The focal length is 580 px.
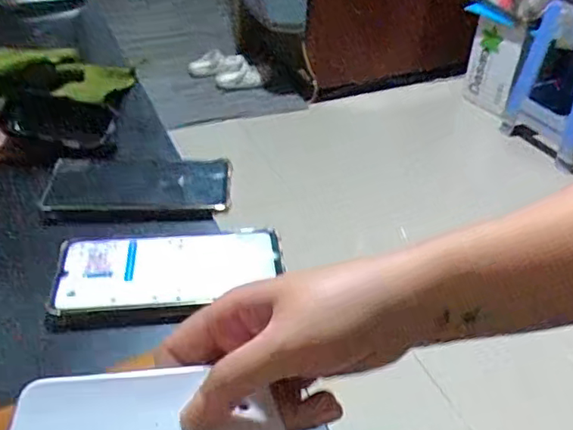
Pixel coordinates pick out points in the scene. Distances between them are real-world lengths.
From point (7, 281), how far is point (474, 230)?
1.078ft

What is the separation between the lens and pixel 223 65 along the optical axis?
8.628 feet

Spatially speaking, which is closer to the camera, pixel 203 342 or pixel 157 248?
pixel 203 342

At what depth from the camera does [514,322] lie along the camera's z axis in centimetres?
30.6

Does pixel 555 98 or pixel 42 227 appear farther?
pixel 555 98

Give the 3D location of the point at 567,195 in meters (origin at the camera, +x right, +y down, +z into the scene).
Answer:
(0.151, -0.010, 0.313)

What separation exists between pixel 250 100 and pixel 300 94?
243 mm

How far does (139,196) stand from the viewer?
0.509m

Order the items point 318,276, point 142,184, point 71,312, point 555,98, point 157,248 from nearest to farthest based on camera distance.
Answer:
point 318,276 → point 71,312 → point 157,248 → point 142,184 → point 555,98

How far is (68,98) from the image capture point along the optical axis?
0.586m

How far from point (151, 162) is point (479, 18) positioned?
6.505ft

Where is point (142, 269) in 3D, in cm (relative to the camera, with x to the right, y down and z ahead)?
(-10.8, 4.1, 43.9)

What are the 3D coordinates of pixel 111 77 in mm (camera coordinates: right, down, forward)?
(-215, -169, 716)

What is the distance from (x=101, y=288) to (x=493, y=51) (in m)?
2.125

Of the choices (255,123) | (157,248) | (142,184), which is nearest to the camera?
(157,248)

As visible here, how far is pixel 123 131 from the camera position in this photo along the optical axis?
0.580m

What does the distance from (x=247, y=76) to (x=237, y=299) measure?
2.380m

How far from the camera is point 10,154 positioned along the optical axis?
55.3 cm

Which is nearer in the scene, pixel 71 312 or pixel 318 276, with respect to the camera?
pixel 318 276

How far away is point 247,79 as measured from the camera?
8.487 ft

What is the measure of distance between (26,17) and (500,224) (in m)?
0.819

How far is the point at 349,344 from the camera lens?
0.854 feet

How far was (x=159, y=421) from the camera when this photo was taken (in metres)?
0.262
